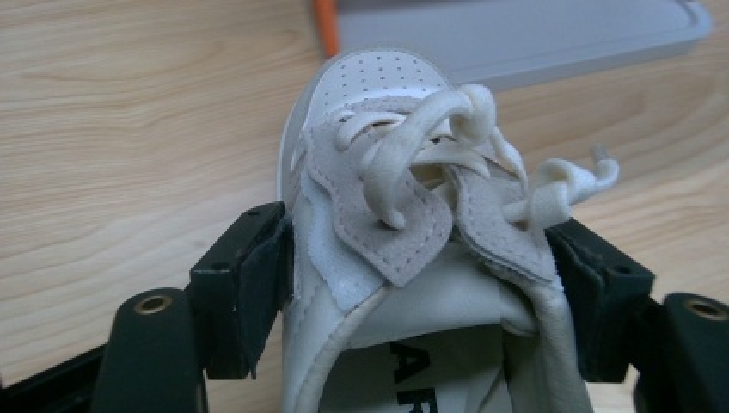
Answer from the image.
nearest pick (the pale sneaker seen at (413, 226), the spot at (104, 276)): the pale sneaker seen at (413, 226)
